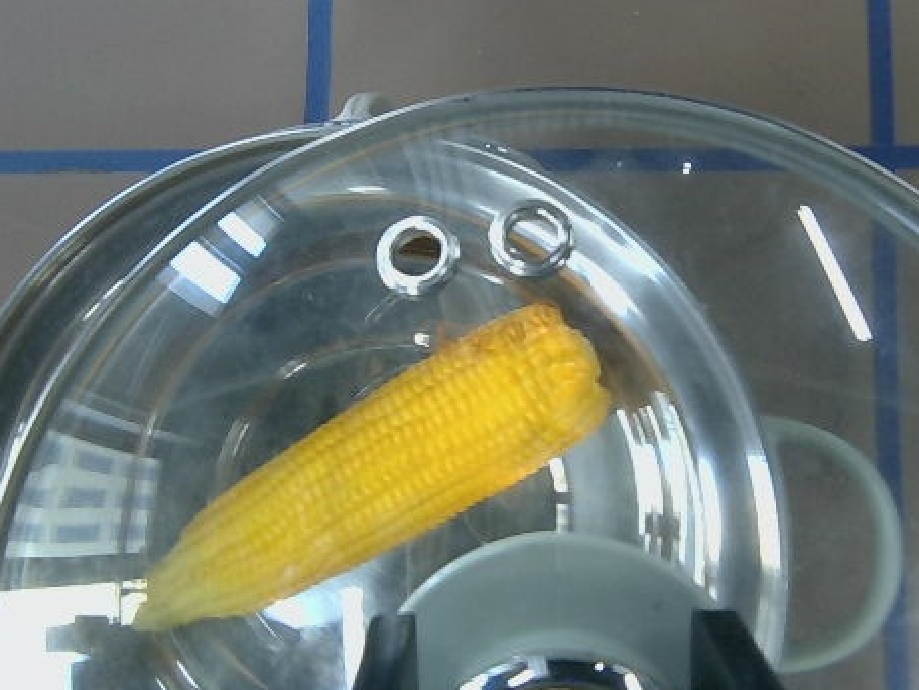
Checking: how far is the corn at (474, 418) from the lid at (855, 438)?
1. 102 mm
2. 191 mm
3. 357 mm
2. 191 mm
